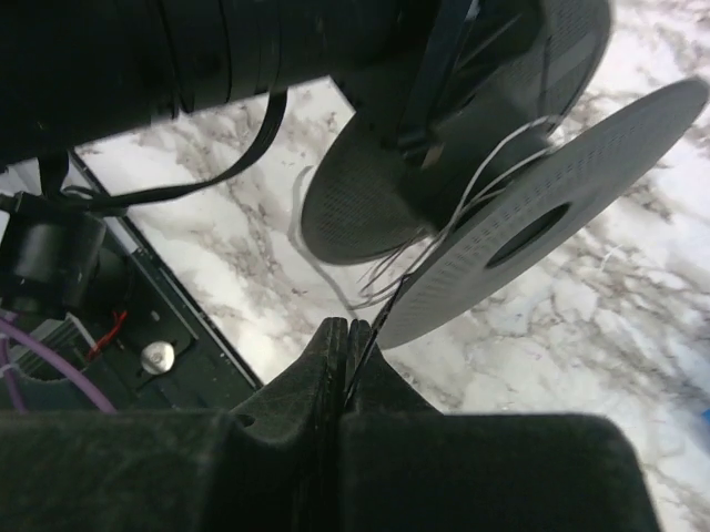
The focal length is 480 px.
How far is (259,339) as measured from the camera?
1.428 feet

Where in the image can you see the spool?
(548, 210)

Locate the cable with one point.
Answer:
[448, 227]

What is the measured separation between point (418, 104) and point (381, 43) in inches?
0.82

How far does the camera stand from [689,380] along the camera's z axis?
40.3 centimetres

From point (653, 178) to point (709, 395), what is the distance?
201 mm

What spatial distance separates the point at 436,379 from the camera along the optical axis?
0.417 metres

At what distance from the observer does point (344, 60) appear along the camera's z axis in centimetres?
12.0

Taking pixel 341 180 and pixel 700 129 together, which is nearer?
pixel 341 180

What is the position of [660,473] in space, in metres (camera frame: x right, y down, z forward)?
(0.252, 0.172, 0.386)

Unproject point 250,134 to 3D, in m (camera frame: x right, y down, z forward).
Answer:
(-0.106, -0.133, 0.488)

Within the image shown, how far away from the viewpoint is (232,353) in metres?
0.436

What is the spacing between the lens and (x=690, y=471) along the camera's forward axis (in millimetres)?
385

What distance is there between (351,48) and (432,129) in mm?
41

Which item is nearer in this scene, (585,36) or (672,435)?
(585,36)

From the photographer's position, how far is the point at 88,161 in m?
0.492

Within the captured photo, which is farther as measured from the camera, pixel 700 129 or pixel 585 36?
pixel 700 129

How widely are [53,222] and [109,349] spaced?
0.152 m

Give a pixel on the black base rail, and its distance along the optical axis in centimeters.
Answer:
(182, 354), 43.4 centimeters

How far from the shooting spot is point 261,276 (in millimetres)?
450
